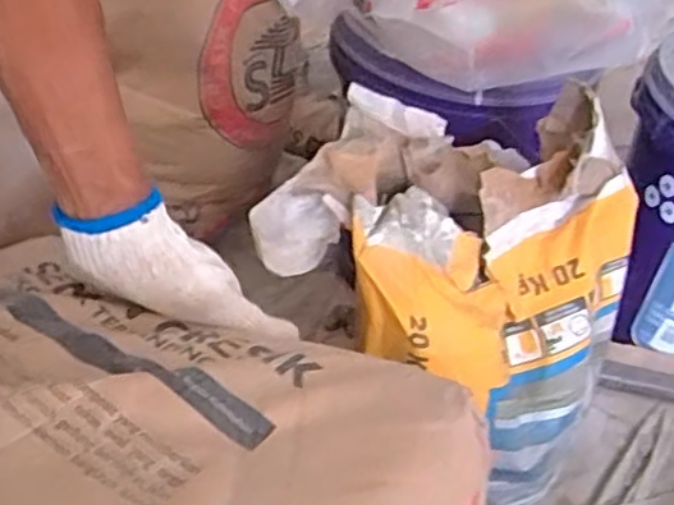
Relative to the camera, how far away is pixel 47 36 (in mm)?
374

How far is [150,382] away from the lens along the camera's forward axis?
0.38 m

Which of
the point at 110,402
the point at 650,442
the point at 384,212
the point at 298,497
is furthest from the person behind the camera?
the point at 650,442

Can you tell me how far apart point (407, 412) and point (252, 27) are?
0.57 meters

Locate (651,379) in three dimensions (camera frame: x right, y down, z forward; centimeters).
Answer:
(39.0, 15.7, 91.9)

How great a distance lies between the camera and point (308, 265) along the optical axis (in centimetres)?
64.9

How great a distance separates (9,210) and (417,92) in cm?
41.6

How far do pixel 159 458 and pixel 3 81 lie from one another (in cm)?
19.7

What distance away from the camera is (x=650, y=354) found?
0.92m

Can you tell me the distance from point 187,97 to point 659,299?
1.905 feet

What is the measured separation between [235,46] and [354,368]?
1.731 ft

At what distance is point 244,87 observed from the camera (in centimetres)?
87.0

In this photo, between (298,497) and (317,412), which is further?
(317,412)

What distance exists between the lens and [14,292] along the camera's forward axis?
18.09 inches

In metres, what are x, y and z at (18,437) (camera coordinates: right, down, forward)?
(-0.144, 0.085, 0.360)

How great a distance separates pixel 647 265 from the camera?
874 mm

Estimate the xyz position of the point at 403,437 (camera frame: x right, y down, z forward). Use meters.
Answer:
(0.032, 0.089, 0.363)

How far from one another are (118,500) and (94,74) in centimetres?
20.1

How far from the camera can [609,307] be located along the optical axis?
26.03 inches

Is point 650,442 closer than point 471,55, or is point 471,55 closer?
point 471,55

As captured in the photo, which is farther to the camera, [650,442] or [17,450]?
[650,442]

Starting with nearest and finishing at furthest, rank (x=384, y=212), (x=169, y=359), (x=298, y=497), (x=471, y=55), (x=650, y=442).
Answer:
(x=298, y=497)
(x=169, y=359)
(x=384, y=212)
(x=471, y=55)
(x=650, y=442)

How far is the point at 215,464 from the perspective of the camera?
354 mm
